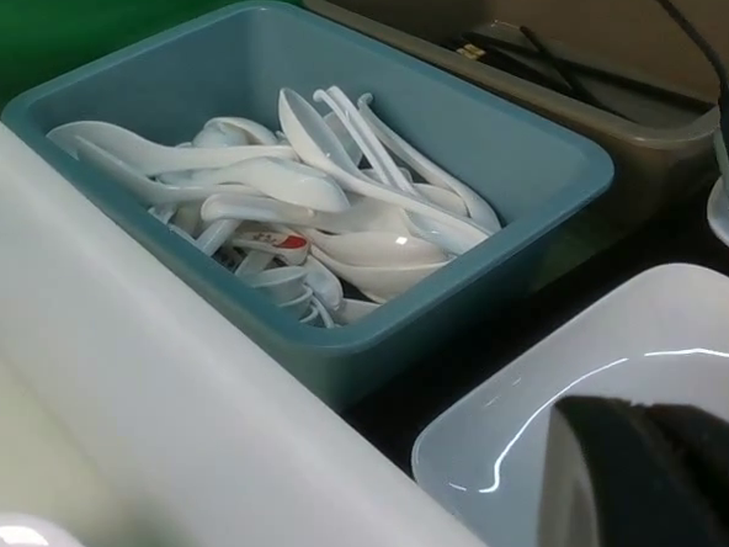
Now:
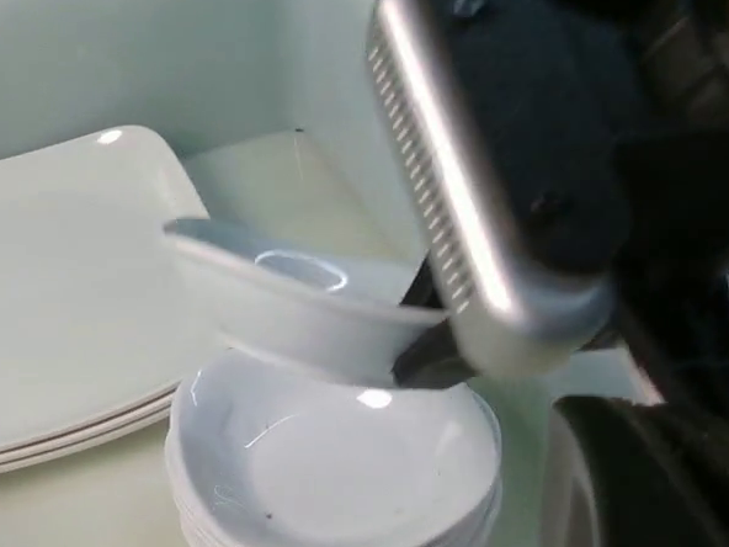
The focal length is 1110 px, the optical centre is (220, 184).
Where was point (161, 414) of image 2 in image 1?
out of view
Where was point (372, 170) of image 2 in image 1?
[3, 312]
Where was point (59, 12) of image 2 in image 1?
out of view
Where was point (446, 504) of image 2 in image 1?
out of view
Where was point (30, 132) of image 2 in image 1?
out of view
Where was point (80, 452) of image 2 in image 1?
out of view
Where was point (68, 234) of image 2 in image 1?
out of view
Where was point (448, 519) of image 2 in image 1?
out of view
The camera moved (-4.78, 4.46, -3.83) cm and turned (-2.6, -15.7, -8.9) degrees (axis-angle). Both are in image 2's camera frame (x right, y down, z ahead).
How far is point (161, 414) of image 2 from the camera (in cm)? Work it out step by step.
In image 1: out of view, so can't triangulate
Depth by eye: about 53.4 cm
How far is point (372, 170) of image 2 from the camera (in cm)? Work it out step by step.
In image 1: (3, 312)
Lens distortion: small
Corrected for the turn = (3, 312) rotated by (2.6, 15.7, 8.9) degrees = (296, 248)
Disparity in y = 248 - 170 = 78 px
Pixels from centre = 248 - 184 = 64 px
Depth = (focal length * move down - pixels from centre * move ahead) / disparity = (1110 * 4.46 - 64 * (-3.83)) / 78 = (4950.6 - (-245.12)) / 78 = 5195.72 / 78 = 66.6 cm
